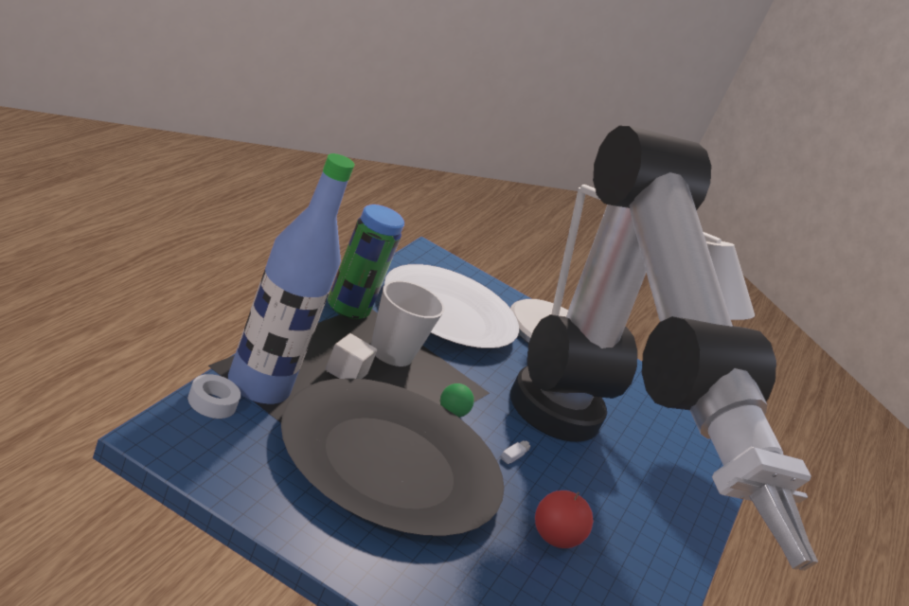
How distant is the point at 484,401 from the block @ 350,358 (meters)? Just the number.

0.20

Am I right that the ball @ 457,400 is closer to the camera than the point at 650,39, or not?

Yep.

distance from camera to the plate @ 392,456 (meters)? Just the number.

1.35

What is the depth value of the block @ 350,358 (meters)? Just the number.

1.44

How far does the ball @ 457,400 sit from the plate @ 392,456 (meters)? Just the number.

0.14

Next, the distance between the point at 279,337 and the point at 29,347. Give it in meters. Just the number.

1.70

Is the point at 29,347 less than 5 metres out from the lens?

Yep.

